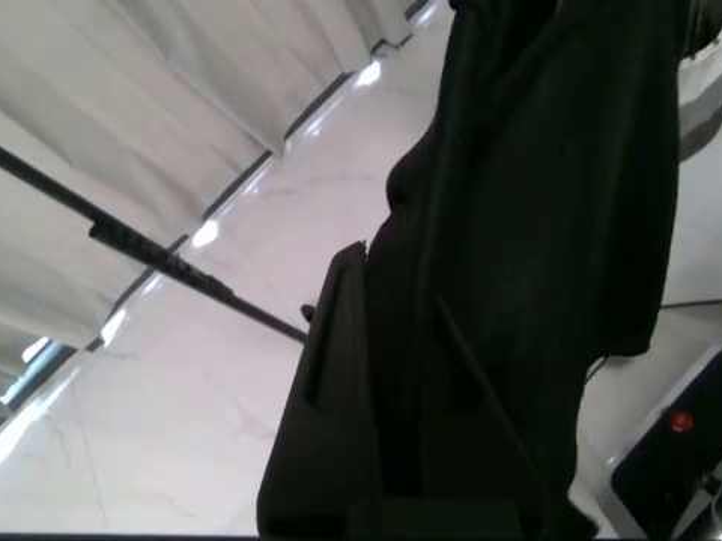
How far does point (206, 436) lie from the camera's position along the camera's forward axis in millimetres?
1370

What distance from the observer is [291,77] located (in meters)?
1.647

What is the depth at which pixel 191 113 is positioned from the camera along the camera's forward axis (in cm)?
153.0

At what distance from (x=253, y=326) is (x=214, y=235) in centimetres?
43.3

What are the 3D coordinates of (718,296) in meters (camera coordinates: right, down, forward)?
(0.708, 0.053, 1.004)

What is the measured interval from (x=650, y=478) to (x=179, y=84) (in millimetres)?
1488

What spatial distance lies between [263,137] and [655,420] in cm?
135.1

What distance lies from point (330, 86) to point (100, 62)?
0.750m

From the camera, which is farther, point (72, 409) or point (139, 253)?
point (72, 409)

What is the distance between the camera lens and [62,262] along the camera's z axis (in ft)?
5.136

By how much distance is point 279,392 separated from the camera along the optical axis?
1.326 m

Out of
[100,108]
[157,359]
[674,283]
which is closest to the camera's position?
[674,283]

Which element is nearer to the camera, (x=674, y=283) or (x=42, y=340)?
(x=674, y=283)

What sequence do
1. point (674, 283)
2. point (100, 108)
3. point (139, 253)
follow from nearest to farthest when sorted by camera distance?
point (139, 253) → point (674, 283) → point (100, 108)

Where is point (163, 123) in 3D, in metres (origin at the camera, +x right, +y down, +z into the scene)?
(-0.623, -0.462, 1.502)

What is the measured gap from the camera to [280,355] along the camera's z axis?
1.379m

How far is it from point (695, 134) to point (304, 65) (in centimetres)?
115.0

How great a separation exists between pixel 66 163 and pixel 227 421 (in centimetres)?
87.8

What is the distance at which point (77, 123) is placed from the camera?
4.398 ft

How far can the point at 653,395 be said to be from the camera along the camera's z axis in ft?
2.457

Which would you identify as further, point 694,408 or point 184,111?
point 184,111

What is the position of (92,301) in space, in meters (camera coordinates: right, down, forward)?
(-0.960, 0.111, 1.684)

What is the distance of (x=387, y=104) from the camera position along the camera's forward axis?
161.4 cm
